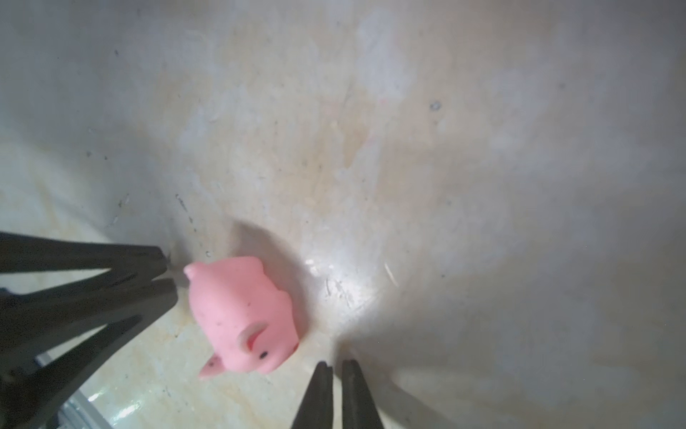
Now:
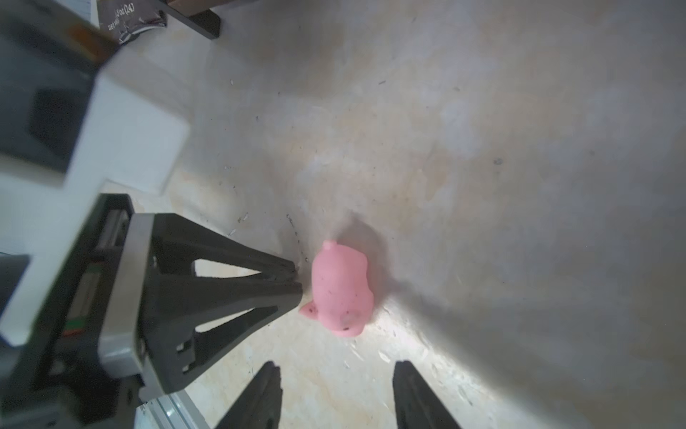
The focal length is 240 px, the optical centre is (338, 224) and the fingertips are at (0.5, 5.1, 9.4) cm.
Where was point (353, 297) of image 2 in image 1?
[246, 308]
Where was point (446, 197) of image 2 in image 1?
[369, 161]
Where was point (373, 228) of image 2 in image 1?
[282, 208]
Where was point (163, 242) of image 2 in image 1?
out of view
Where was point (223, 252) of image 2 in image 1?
[40, 257]
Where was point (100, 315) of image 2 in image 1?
out of view
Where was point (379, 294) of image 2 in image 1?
[298, 295]
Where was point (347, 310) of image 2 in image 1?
[243, 330]
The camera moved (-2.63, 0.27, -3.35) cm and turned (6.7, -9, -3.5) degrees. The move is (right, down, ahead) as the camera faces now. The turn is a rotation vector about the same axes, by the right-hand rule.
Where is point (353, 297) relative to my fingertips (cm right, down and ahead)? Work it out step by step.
Match in image 1: (246, 308)
Lens distortion: small
Without the rotation = (246, 308) rotated by (-6.7, 9, 3.5) degrees = (278, 331)
Disparity in x = 278 - 353 = -75 px
Pixels from centre = 278 - 338 = -60 px
Depth = (focal length · move right - pixels from centre · move ahead) / disparity = (240 · (-2.63) - (-60) · (-3.35)) / (-75) = (-631.2 - 201) / (-75) = -832.2 / (-75) = 11.1 cm
Right of the camera ≈ 0.7 cm
Down from the camera ≈ 3.1 cm
From the fingertips = (right, down, depth) - fingertips = (0.7, 3.1, 11.1) - (0.5, 5.1, 9.4) = (0.2, -2.0, 1.7) cm
Between the fingers? no
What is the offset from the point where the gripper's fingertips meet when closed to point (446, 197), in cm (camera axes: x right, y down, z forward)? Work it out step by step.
Match in image 1: (369, 161)
Lens distortion: small
Without the rotation = (369, 161) rotated by (-6.7, 9, 3.5) degrees = (410, 192)
Disparity in x = 410 - 446 = -36 px
Pixels from centre = 410 - 338 = 72 px
Depth = (focal length · move right - pixels from centre · move ahead) / disparity = (240 · (-2.63) - 72 · (-3.35)) / (-36) = (-631.2 - (-241.2)) / (-36) = -390 / (-36) = 10.8 cm
Right of the camera = (x - centre x) · depth / focal length = (446 - 338) · 10.8 / 240 = 4.9 cm
Down from the camera = (y - centre y) · depth / focal length = (197 - 224) · 10.8 / 240 = -1.2 cm
From the fingertips = (right, down, depth) - fingertips = (4.9, -1.2, 10.8) - (0.5, 5.1, 9.4) = (4.4, -6.3, 1.4) cm
Between the fingers? no
